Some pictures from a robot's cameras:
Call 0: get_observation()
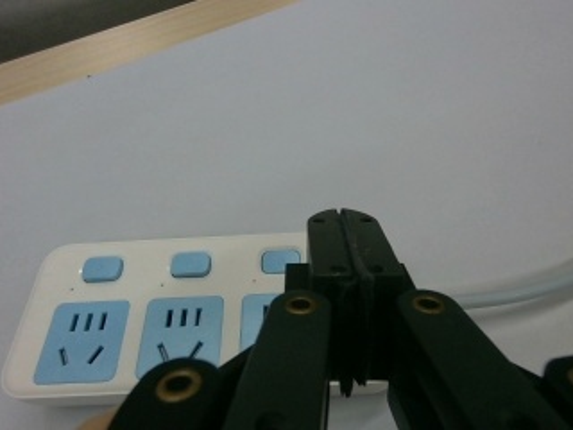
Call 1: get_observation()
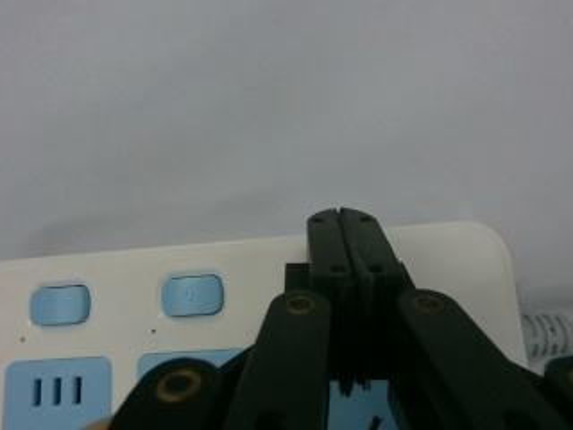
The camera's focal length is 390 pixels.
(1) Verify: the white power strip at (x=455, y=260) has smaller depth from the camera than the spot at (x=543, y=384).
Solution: no
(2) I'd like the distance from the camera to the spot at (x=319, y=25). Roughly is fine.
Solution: 161 mm
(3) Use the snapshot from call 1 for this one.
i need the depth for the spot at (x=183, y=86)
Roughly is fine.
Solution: 165 mm
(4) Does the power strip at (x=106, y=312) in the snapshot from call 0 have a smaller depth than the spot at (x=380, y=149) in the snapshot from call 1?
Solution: no
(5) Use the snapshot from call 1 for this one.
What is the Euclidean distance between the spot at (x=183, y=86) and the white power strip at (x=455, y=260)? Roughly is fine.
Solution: 126 mm
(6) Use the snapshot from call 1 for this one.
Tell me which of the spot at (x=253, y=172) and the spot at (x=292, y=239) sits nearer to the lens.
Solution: the spot at (x=292, y=239)
